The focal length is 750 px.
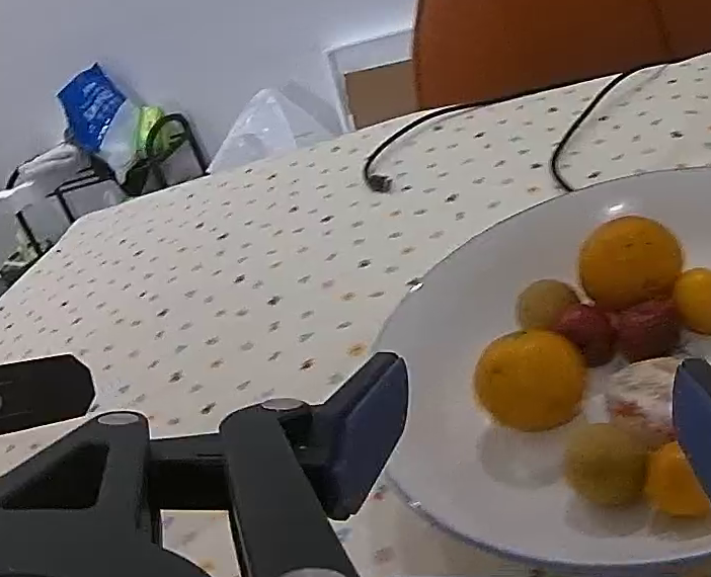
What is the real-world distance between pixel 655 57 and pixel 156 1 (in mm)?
1591

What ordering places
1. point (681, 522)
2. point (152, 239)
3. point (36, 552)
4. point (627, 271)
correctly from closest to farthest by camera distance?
point (36, 552)
point (681, 522)
point (627, 271)
point (152, 239)

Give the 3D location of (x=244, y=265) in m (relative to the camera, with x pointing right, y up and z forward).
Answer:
(-0.072, 0.014, 0.489)

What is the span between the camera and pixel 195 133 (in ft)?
6.850

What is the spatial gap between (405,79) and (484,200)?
1388mm

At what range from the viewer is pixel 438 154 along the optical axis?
52.2 centimetres

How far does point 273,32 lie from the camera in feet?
6.075

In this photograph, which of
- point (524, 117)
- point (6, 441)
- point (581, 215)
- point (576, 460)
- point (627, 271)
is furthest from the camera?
point (524, 117)

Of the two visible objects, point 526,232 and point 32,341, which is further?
point 32,341

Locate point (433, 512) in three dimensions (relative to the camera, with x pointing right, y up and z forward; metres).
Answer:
(0.020, -0.065, 0.213)

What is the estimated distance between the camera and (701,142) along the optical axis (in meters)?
0.400

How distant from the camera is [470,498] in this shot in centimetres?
23.2

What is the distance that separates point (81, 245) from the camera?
2.154 ft

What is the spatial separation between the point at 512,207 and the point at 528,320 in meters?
0.139

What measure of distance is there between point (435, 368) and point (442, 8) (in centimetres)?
42.3

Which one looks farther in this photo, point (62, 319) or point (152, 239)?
point (152, 239)

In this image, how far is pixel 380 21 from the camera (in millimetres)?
1764

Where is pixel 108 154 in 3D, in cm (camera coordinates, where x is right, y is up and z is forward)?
(-67.7, 33.6, 195.1)

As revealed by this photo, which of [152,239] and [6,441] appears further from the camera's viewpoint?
[152,239]

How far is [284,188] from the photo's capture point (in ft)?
1.890

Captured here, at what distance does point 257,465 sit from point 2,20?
2401 millimetres

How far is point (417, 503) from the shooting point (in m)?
0.218

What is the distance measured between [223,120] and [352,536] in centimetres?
188.8
